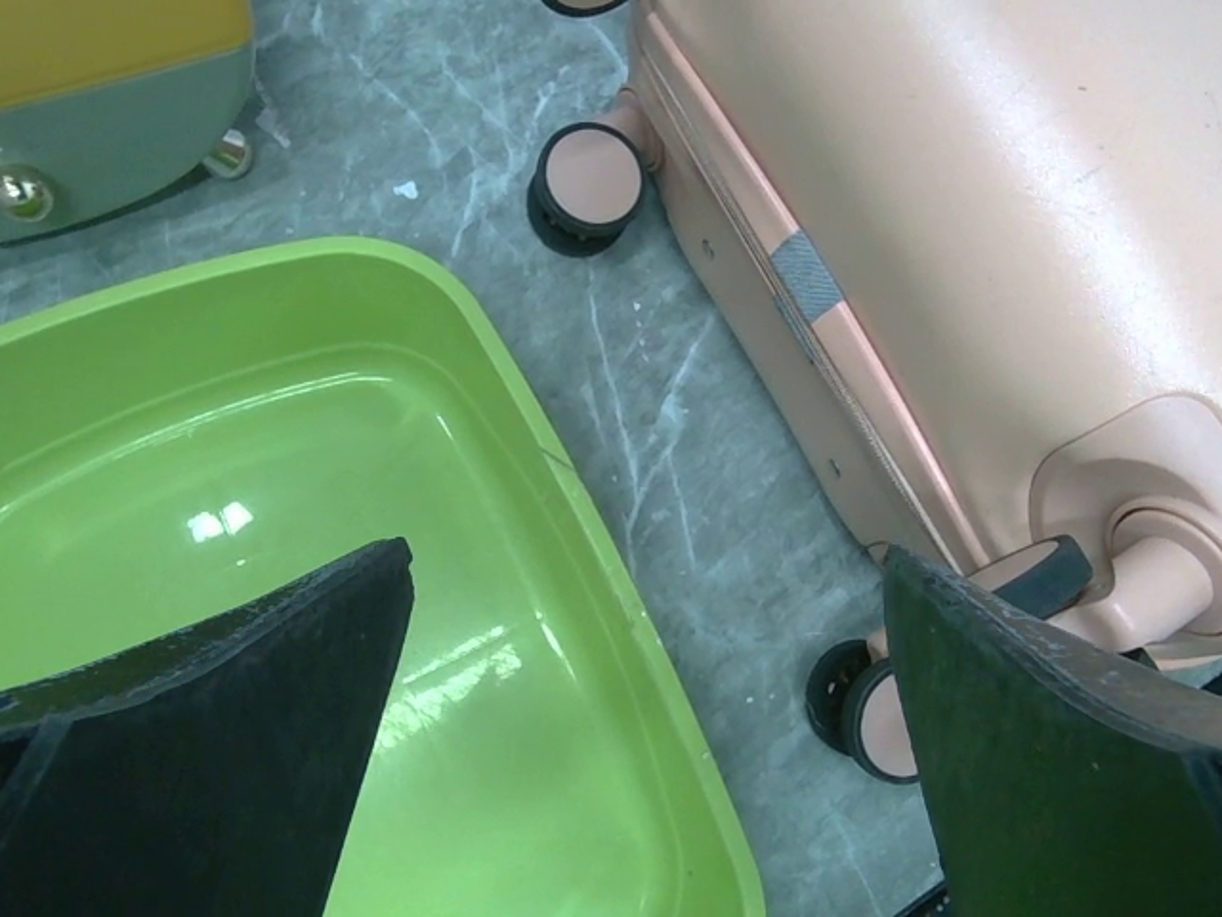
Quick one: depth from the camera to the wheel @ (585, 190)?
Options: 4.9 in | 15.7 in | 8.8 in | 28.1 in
15.7 in
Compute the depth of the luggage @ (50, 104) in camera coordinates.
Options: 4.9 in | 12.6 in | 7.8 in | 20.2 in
12.6 in
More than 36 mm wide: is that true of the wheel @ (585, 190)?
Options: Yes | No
Yes
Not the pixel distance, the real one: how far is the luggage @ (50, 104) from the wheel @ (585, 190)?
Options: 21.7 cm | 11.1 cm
21.7 cm
